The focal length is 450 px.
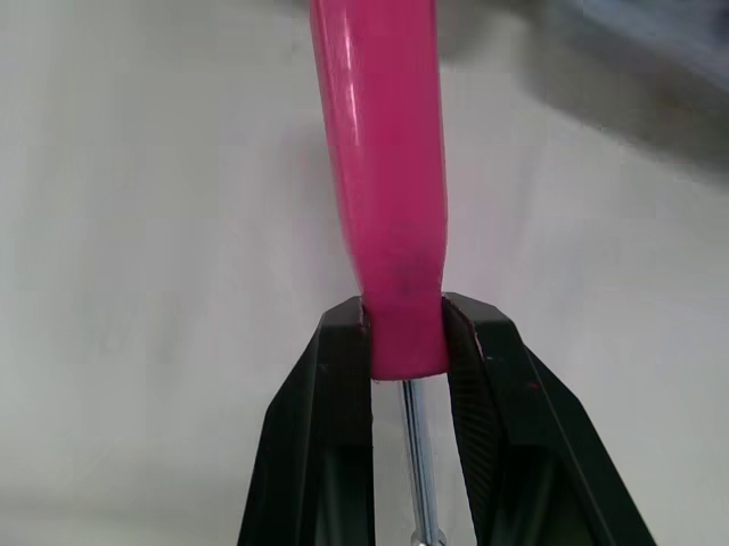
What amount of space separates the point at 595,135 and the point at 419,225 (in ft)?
0.250

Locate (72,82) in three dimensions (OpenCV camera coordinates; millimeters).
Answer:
(-75, -49, 113)

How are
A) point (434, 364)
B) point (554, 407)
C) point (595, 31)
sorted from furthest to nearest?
1. point (595, 31)
2. point (434, 364)
3. point (554, 407)

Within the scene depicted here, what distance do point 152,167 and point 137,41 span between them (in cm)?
3.1

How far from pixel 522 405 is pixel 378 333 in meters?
0.030

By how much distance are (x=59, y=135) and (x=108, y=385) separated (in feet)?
0.223

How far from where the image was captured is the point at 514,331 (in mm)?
74

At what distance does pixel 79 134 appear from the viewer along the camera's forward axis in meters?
0.115

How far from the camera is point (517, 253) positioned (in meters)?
0.129

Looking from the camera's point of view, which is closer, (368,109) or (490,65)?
(368,109)

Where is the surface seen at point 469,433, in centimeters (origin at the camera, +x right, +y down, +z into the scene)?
(1.7, 2.6, 7.3)

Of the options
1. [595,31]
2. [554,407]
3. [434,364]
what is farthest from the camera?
[595,31]

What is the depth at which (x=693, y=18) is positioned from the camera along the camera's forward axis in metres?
0.112

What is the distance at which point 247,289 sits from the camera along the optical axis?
0.408ft

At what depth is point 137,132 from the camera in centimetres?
11.6

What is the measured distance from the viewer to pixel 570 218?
0.424 ft

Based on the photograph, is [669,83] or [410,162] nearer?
[410,162]

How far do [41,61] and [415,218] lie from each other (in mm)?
105

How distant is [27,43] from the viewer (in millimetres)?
111

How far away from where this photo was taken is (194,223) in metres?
0.121

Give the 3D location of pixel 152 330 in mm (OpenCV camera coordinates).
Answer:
(-59, 16, 124)

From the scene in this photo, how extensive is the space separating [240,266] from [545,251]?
87 millimetres

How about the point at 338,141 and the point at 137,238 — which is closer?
the point at 338,141
